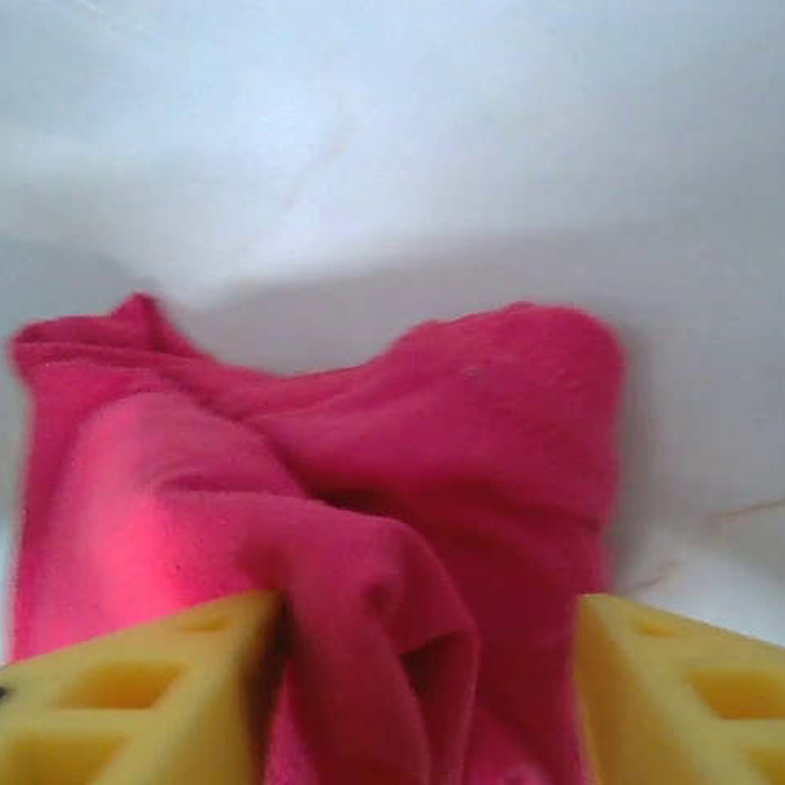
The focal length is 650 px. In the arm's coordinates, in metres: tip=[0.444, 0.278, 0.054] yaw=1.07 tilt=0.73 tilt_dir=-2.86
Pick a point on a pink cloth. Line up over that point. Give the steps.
Pink cloth: at (419, 494)
Spot straight below the gripper: (431, 622)
Offset right in the picture ≈ -0.006 m
Offset up in the picture ≈ 0.018 m
Picture right, in the arm's axes = (cos(yaw), sin(yaw)) = (cos(1.07), sin(1.07)) = (0.480, 0.877)
Picture up, in the arm's axes = (-sin(yaw), cos(yaw)) = (-0.877, 0.480)
Move = offset right × picture right + offset up × picture up = -0.006 × (0.480, 0.877) + 0.018 × (-0.877, 0.480) = (-0.019, 0.003) m
Target = tip + move = (0.444, 0.278) + (-0.019, 0.003) = (0.425, 0.281) m
Length of the move = √((-0.019)² + 0.003²) = 0.019 m
Lined up before moving (within 0.02 m)? 0.019 < 0.02, so yes
